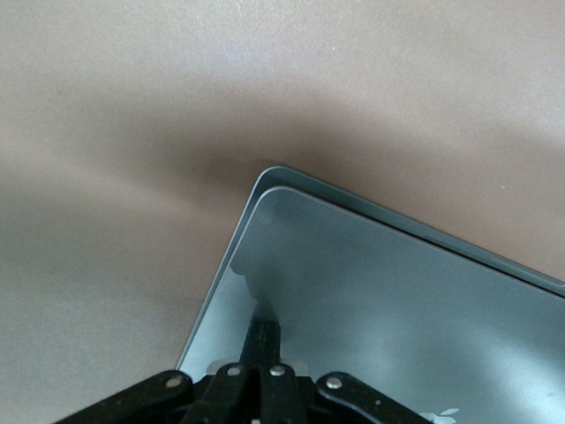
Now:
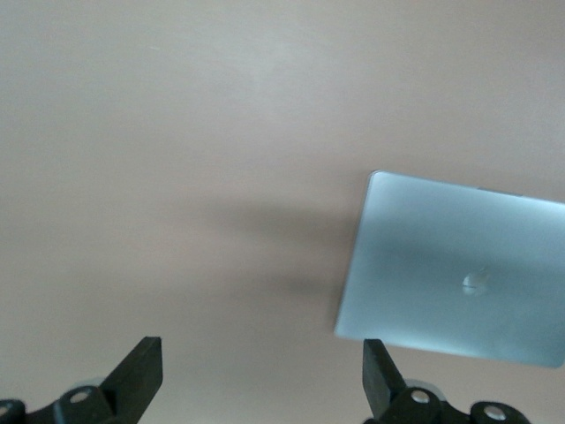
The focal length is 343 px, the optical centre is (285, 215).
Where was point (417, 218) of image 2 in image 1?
[339, 294]
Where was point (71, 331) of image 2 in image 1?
out of view
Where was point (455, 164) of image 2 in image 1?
[454, 197]
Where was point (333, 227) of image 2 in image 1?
[145, 277]
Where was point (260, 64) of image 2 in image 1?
out of view
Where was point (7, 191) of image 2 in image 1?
out of view
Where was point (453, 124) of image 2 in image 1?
[485, 100]
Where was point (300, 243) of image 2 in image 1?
[61, 297]
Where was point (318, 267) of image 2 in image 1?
[105, 348]
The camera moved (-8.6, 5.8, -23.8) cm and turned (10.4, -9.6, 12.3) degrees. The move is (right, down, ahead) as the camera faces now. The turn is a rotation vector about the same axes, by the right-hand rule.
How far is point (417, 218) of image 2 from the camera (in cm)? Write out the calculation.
In image 1: (339, 294)
Lens distortion: small
Without the rotation = (339, 294) rotated by (-10.4, 9.6, -12.3) degrees = (430, 347)
Parallax in y = 347 - 218 = 129 px
Pixels from centre = 347 - 215 = 132 px
Depth = (focal length * move down - pixels from centre * move ahead) / parallax = (343 * 5.8 - 132 * (-23.8)) / 129 = (1989.4 - (-3141.6)) / 129 = 5131 / 129 = 39.8 cm
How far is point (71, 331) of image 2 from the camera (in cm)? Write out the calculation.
In image 1: out of view, so can't triangulate
Depth ~ 43.4 cm
